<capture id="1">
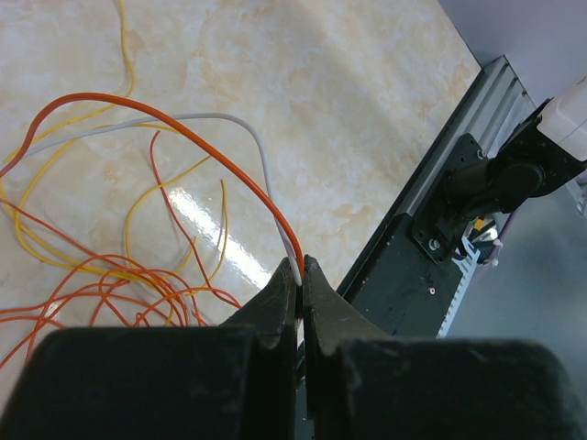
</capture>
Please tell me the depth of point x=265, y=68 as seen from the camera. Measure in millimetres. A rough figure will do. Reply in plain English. Approximately 347 mm.
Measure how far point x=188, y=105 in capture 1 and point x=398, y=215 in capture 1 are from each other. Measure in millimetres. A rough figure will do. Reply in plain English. Roughly 250 mm.
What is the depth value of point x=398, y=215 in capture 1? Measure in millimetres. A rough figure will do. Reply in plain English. I'd estimate 407 mm.
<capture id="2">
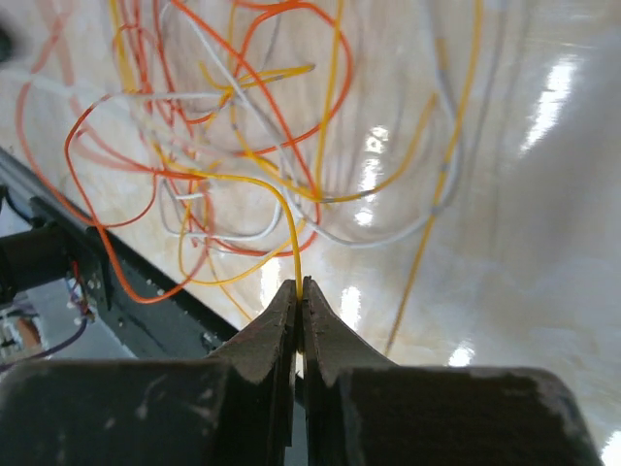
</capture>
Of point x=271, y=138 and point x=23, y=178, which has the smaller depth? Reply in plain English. I'd say point x=271, y=138.
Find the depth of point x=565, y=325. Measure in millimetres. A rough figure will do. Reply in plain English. Close to 122 mm.
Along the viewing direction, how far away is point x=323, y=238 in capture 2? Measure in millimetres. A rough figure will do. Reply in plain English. It's about 180 mm away.
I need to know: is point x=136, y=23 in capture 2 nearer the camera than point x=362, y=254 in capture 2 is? No
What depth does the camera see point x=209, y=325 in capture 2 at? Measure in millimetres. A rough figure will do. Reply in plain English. 281 mm from the camera.
